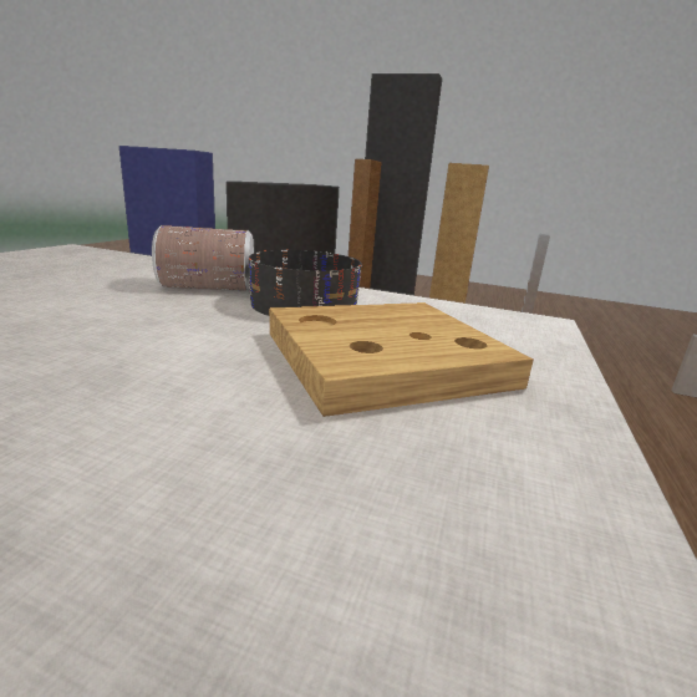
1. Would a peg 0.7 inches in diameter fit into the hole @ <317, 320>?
Yes
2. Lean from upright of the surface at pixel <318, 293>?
Approximately 2 deg
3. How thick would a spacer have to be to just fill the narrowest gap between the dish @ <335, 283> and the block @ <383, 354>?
Approximately 1.1 inches
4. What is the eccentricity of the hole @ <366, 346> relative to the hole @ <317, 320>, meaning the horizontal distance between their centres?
Approximately 2.7 inches
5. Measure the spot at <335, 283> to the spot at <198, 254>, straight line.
Approximately 6.9 inches
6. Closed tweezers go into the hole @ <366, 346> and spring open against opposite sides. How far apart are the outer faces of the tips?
Approximately 1.0 inches
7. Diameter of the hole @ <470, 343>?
Approximately 1.0 inches
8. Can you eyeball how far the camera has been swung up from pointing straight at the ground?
Approximately 69 deg
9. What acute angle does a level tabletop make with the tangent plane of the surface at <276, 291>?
Approximately 88 deg
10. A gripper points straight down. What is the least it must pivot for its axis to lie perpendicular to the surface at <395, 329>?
Approximately 0 deg
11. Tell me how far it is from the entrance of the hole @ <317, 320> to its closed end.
Approximately 0.2 inches
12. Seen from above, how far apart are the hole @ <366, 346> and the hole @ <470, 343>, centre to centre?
Approximately 3.5 inches
